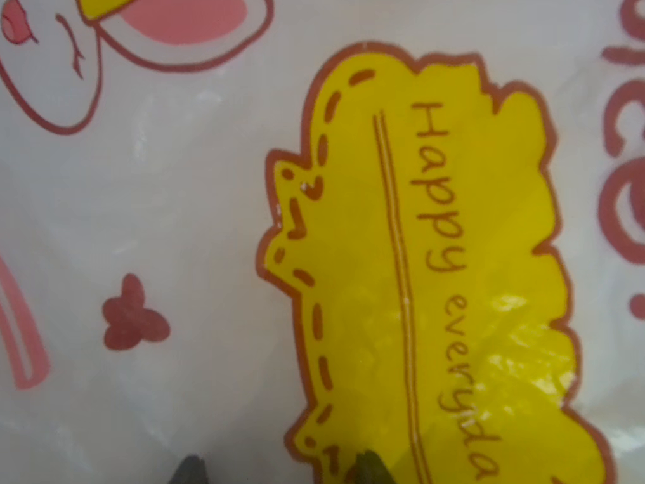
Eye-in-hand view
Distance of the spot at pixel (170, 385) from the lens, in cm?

9.0 centimetres

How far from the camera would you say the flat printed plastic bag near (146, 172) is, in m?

0.092 metres

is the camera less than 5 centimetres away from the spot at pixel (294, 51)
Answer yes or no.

no

